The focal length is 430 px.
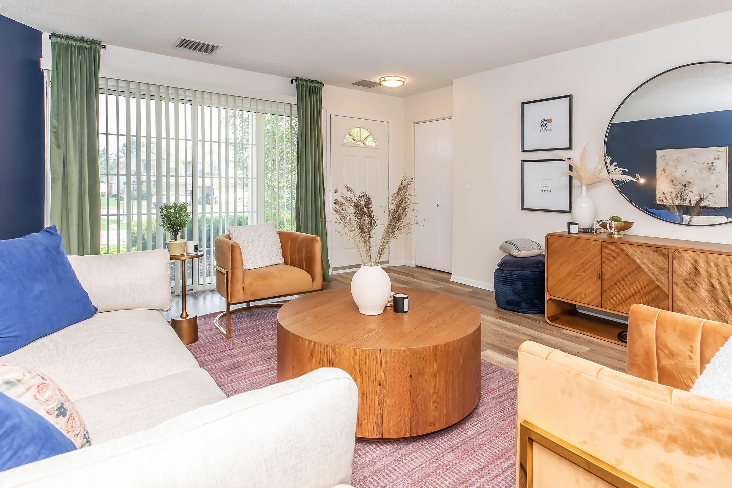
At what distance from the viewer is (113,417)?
1.27m

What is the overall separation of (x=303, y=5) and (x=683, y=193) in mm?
3251

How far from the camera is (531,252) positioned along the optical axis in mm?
4172

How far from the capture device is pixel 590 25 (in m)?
3.48

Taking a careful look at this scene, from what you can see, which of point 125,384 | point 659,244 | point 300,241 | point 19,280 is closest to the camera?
point 125,384

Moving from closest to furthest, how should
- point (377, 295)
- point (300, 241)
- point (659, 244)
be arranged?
point (377, 295)
point (659, 244)
point (300, 241)

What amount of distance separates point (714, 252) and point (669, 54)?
1.76 meters

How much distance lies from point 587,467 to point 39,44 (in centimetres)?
496

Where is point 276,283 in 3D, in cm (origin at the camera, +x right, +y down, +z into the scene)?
(-74, 33, 356)

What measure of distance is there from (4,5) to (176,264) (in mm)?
2638

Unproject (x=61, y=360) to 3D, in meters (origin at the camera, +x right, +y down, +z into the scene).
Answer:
(-1.17, 0.45, 1.65)

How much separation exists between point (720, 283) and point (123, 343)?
3403mm

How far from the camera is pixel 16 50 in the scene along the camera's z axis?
3.58 metres

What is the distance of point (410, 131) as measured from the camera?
638cm

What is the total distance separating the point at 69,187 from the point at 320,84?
3013mm

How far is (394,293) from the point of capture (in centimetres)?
275

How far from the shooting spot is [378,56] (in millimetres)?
4398

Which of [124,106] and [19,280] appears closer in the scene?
[19,280]

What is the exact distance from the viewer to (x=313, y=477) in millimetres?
772

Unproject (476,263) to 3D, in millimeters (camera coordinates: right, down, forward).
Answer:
(1323, 236, 5152)

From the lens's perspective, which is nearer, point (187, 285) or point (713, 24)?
point (713, 24)

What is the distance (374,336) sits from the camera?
2027mm

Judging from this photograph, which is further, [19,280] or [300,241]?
[300,241]
